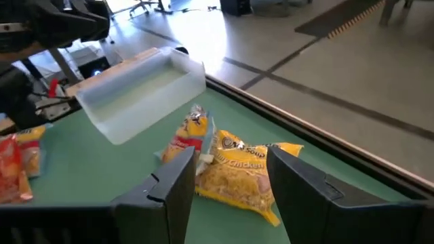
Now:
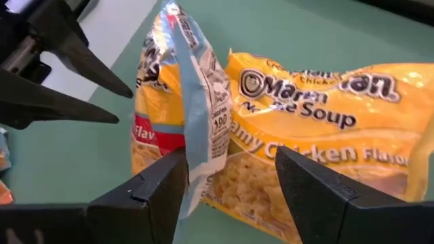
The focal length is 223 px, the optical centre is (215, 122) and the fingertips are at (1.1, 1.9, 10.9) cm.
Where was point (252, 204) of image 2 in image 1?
[219, 186]
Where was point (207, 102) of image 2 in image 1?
[213, 131]
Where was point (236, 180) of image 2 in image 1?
[214, 175]
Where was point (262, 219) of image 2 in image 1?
[223, 192]
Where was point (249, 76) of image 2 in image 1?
[226, 139]
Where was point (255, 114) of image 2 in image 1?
[227, 150]
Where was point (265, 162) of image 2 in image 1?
[228, 167]
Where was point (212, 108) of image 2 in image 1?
[216, 134]
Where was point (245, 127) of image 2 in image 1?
[222, 154]
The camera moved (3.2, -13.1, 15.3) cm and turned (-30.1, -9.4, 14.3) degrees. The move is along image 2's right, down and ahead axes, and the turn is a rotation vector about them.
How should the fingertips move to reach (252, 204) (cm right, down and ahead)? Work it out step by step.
In image 1: (219, 186)
Lens distortion: small
With the camera's turn undone = (219, 186) rotated by (30.1, 9.4, -14.3) degrees = (257, 59)
Disparity in y = 59 - 204 = -145 px
Pixels from centre = 59 - 122 = -63 px
Depth = (focal length · move down - pixels from centre · move ahead) / disparity = (223 · (-13.1) - (-63) · 15.3) / (-145) = (-2921.3 - (-963.9)) / (-145) = -1957.4 / (-145) = 13.5 cm
Right of the camera = (x - centre x) · depth / focal length = (252 - 215) · 13.5 / 223 = 2.2 cm
Down from the camera = (y - centre y) · depth / focal length = (204 - 122) · 13.5 / 223 = 5.0 cm
From the fingertips = (right, down, depth) - fingertips = (2.2, 5.0, 13.5) - (1.1, 1.9, 10.9) = (1.1, 3.1, 2.6) cm
If I closed now, would that point be between the fingertips? no
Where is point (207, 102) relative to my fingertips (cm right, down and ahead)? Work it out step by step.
In image 1: (213, 131)
Lens distortion: small
With the camera's turn undone = (213, 131) rotated by (30.1, 9.4, -14.3) degrees = (239, 0)
Disparity in y = 0 - 102 = -102 px
Pixels from centre = 0 - 122 = -122 px
Depth = (focal length · move down - pixels from centre · move ahead) / disparity = (223 · (-13.1) - (-122) · 15.3) / (-102) = (-2921.3 - (-1866.6)) / (-102) = -1054.7 / (-102) = 10.3 cm
Right of the camera = (x - centre x) · depth / focal length = (207 - 215) · 10.3 / 223 = -0.4 cm
Down from the camera = (y - centre y) · depth / focal length = (102 - 122) · 10.3 / 223 = -0.9 cm
From the fingertips = (right, down, depth) - fingertips = (-0.4, -0.9, 10.3) - (1.1, 1.9, 10.9) = (-1.5, -2.8, -0.6) cm
If I closed now, would that point be between the fingertips? no
